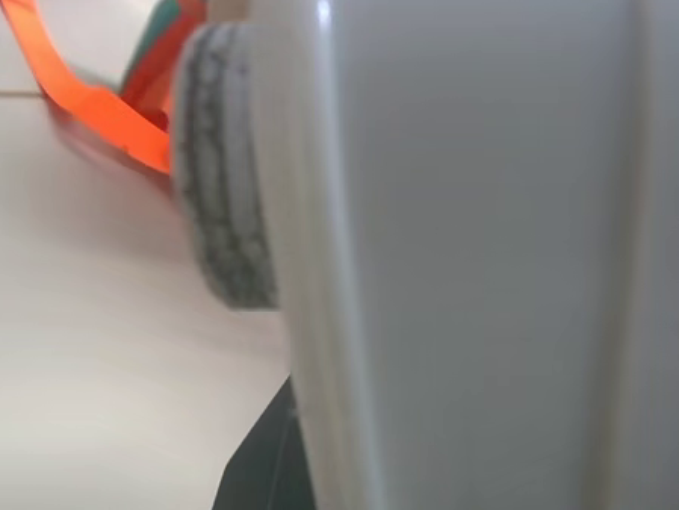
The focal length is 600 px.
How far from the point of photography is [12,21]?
0.35 metres

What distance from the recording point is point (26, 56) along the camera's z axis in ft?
1.14

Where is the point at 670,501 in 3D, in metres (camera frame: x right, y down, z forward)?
(0.029, 0.022, 0.049)

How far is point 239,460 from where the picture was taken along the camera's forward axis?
2.56 inches

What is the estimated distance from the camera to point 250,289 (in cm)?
5.7

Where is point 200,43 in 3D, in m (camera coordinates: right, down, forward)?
(-0.012, -0.019, 0.055)

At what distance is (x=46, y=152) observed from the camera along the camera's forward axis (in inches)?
12.60

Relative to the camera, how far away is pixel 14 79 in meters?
0.33

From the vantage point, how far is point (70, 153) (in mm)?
331

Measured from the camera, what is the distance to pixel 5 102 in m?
0.32
